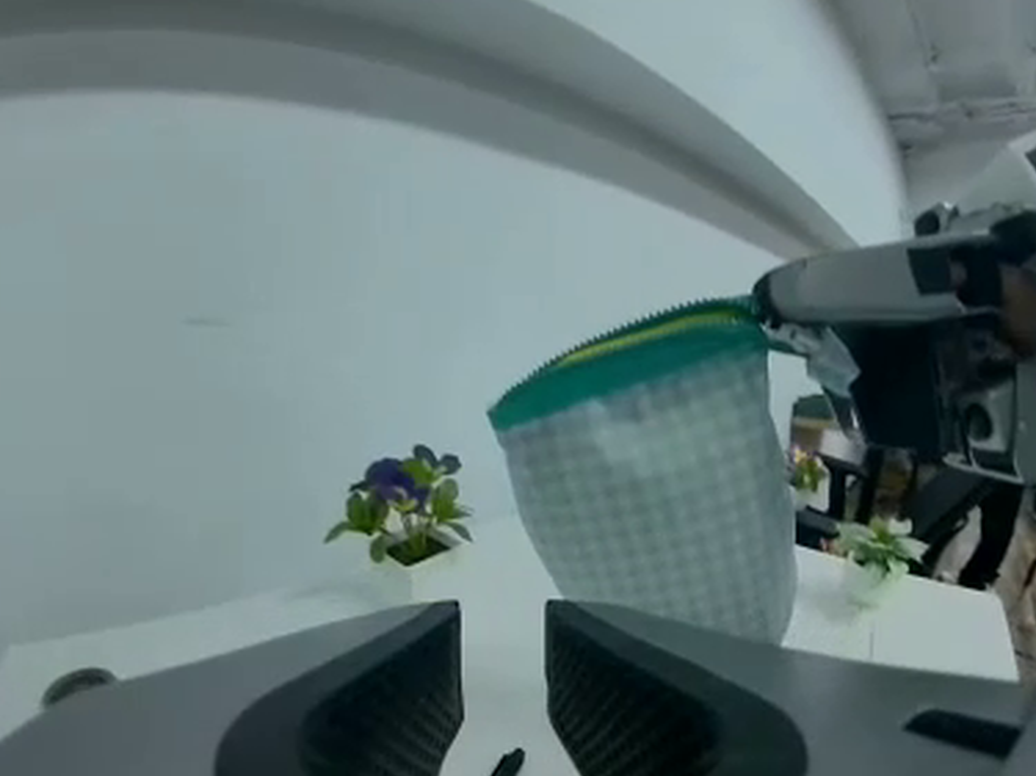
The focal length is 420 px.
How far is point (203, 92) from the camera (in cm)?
37.7
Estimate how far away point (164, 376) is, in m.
0.405
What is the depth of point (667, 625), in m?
0.085
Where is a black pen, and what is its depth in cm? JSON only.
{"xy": [512, 760], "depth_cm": 21.2}
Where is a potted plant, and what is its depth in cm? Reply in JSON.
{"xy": [407, 512], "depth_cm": 34.8}
